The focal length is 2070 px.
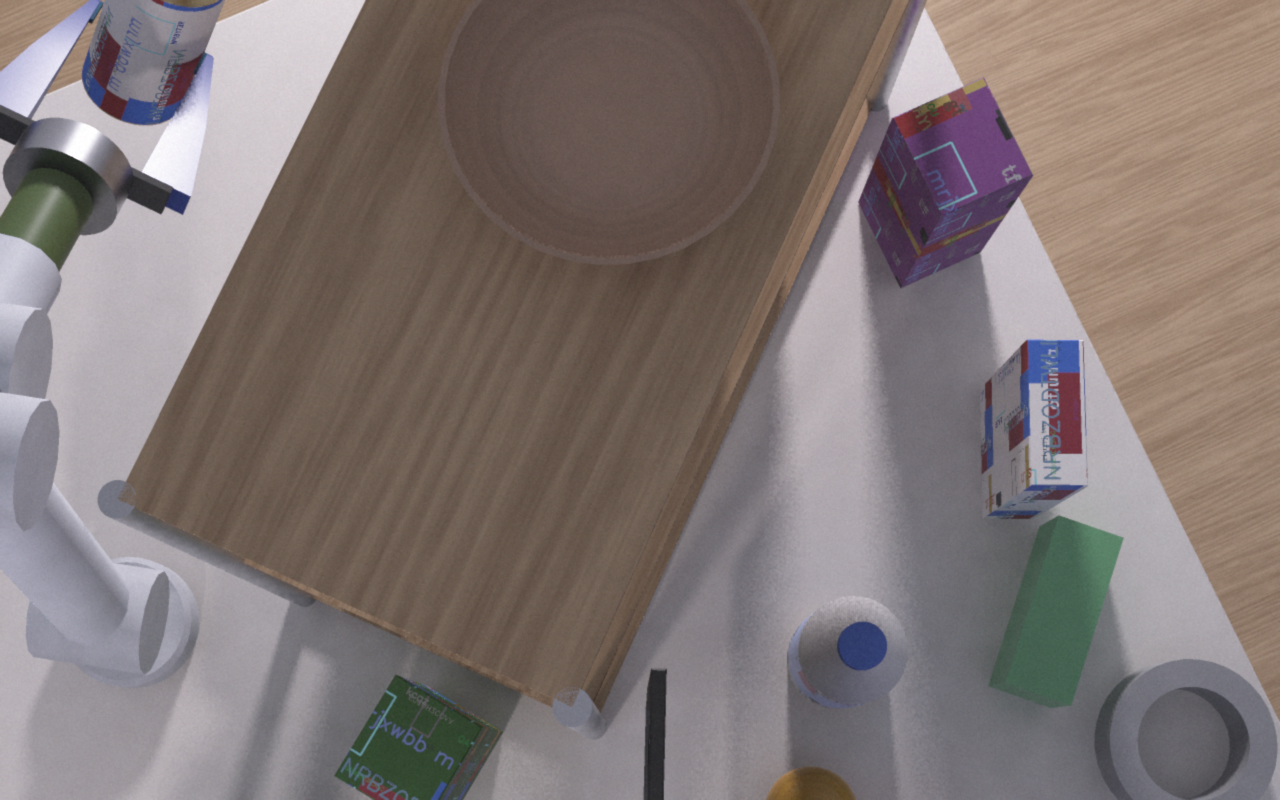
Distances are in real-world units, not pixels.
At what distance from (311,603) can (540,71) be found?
23.90 inches

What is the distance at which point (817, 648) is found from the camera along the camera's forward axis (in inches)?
52.13

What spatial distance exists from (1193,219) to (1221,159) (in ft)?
0.272

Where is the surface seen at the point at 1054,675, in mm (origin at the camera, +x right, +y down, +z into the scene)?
(278, 184, 1387)

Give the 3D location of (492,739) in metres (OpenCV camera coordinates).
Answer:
(-0.098, 0.227, 1.383)

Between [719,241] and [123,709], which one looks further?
[123,709]

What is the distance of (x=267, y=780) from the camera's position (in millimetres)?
1442

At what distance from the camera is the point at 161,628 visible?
1377 mm

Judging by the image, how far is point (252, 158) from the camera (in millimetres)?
1518

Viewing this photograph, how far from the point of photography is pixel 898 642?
1329 mm

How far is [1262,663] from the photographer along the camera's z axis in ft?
7.813

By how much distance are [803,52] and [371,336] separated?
24.0cm

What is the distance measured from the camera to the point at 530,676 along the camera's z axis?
0.917m

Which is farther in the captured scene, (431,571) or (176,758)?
(176,758)

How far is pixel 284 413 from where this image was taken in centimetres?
93.6

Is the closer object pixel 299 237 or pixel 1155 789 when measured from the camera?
pixel 299 237

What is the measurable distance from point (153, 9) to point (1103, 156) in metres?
1.520
